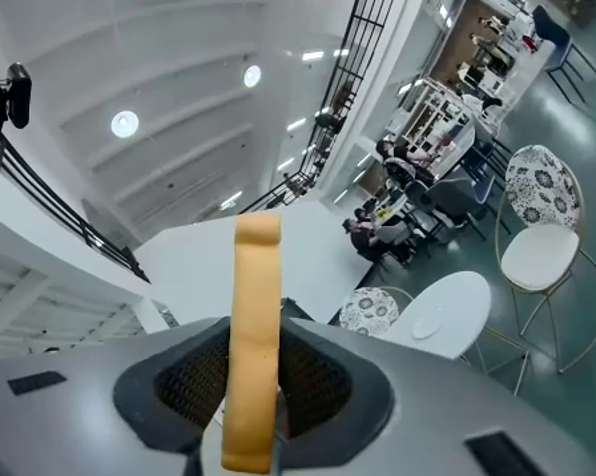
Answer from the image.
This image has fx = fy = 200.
[request] Which is more close to camera, the point at pixel (x=256, y=327) or the point at pixel (x=426, y=327)?
[reply] the point at pixel (x=256, y=327)
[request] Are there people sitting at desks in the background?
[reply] Yes, several people are sitting at desks in the background.
[request] Depth reading at the spot at pixel (x=363, y=274) (centimeters)?
[reply] Somewhere near 408 cm.
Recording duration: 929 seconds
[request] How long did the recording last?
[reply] 929 seconds
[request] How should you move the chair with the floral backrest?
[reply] Grip its frame firmly and move it slowly.
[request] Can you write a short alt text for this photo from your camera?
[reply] A tilted wide-angle view of a large white-walled workspace with a gripper in front, patterned chairs, a round table and people at desks.
